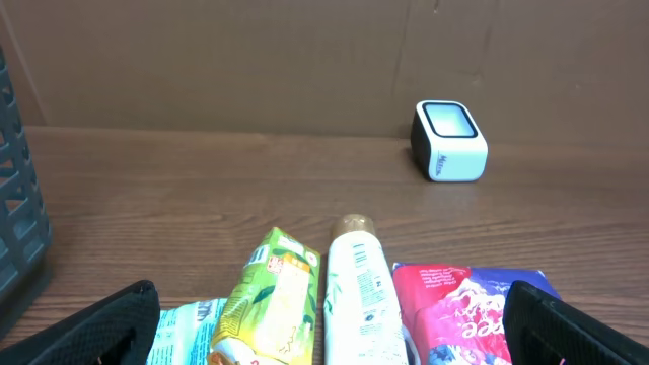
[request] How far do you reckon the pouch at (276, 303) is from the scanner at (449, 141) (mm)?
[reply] 355
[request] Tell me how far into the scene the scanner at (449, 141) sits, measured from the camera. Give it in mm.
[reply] 478
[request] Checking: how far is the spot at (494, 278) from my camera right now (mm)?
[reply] 255
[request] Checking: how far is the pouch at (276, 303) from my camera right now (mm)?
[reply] 240
